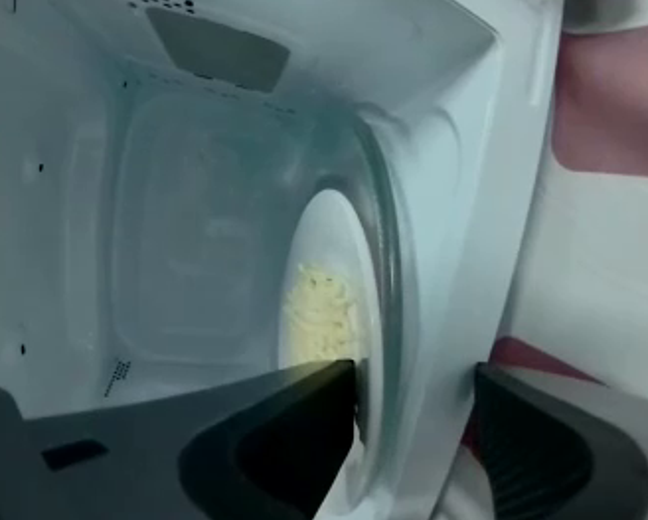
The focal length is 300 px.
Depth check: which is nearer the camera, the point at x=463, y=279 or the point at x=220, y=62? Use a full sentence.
From the camera's viewpoint, the closer of the point at x=463, y=279 and the point at x=220, y=62 is the point at x=463, y=279.
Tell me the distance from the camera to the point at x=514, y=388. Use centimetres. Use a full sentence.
The point at x=514, y=388 is at a depth of 6.7 centimeters.
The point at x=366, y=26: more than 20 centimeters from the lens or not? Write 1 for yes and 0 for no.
0
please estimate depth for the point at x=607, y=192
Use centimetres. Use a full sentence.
From the lens, the point at x=607, y=192 is about 6.8 centimeters away.
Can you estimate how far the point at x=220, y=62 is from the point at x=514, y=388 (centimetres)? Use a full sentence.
Measured point to point, the point at x=514, y=388 and the point at x=220, y=62 are 21.4 centimeters apart.
